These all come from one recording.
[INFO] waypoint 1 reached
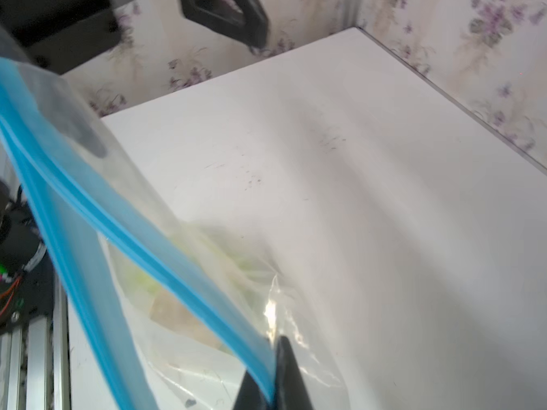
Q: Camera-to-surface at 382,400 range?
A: approximately 11.6 in
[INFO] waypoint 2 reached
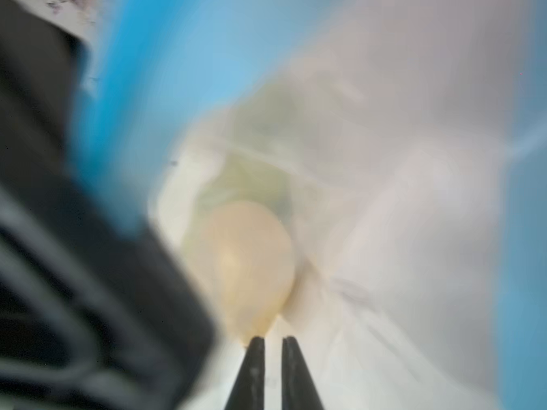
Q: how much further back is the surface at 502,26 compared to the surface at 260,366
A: approximately 2.3 in
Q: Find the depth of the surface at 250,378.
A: approximately 3.0 in
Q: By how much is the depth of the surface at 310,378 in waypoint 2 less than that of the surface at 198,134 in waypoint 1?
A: 17.4 in
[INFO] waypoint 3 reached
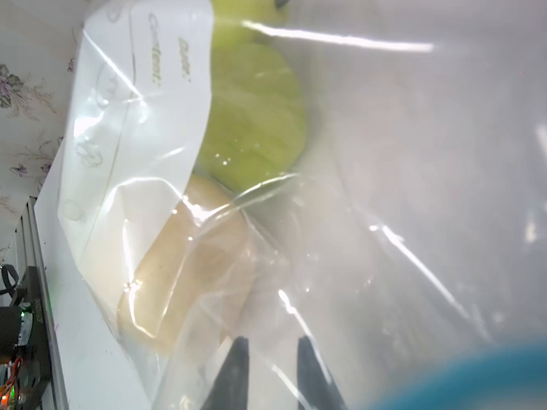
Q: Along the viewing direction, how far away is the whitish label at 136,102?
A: approximately 4.7 in
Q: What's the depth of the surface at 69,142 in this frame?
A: approximately 5.6 in
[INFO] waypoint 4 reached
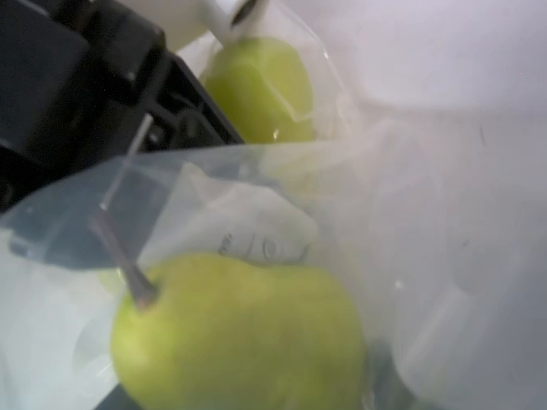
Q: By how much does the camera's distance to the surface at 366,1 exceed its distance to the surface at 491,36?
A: approximately 1.8 in
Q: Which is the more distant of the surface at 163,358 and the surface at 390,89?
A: the surface at 390,89
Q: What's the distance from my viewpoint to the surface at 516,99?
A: approximately 5.0 in
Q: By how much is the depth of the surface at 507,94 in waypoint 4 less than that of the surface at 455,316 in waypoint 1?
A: 8.1 in
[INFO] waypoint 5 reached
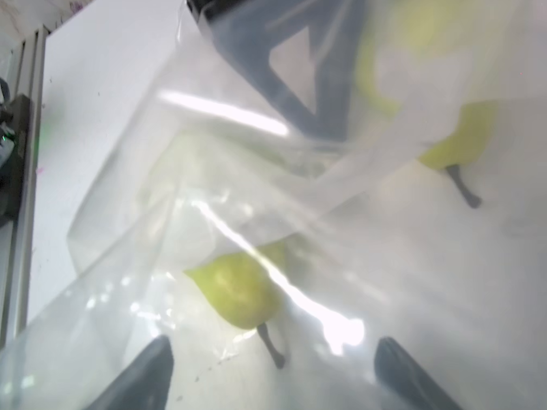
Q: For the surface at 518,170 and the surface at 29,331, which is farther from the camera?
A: the surface at 29,331
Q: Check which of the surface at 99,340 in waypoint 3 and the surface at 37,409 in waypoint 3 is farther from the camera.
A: the surface at 37,409 in waypoint 3
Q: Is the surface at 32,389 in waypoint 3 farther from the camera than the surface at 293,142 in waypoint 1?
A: nope
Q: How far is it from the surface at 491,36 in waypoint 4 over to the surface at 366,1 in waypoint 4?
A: approximately 3.3 in
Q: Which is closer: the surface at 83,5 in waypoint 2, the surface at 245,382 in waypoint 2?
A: the surface at 245,382 in waypoint 2
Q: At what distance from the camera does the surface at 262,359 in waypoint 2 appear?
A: approximately 3.3 in
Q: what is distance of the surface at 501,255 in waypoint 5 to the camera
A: approximately 4.6 in
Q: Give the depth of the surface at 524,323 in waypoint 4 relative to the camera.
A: approximately 4.1 in
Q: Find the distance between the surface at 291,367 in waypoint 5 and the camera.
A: approximately 5.1 in
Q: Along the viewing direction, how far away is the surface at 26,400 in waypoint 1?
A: approximately 12.1 in
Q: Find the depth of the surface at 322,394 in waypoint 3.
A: approximately 2.9 in
